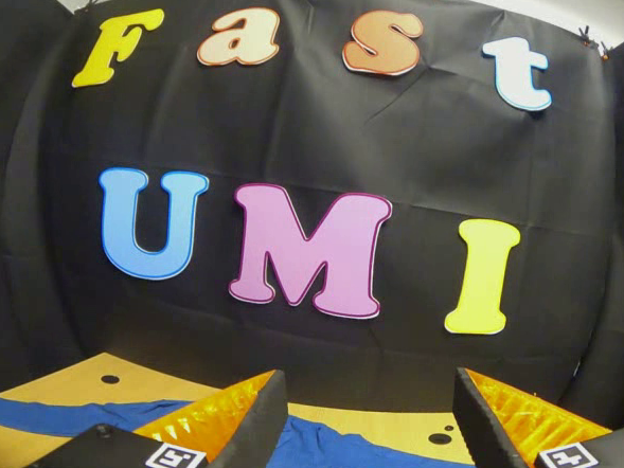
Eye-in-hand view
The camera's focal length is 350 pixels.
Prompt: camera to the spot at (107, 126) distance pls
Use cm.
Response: About 81.8 centimetres

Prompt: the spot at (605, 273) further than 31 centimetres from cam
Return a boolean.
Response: True

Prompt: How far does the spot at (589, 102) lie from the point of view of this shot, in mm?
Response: About 699 millimetres

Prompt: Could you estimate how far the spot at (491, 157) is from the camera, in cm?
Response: About 72.7 centimetres

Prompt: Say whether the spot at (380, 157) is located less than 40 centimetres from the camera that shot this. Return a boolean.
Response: False

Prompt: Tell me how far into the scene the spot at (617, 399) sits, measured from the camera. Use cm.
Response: About 50.0 centimetres

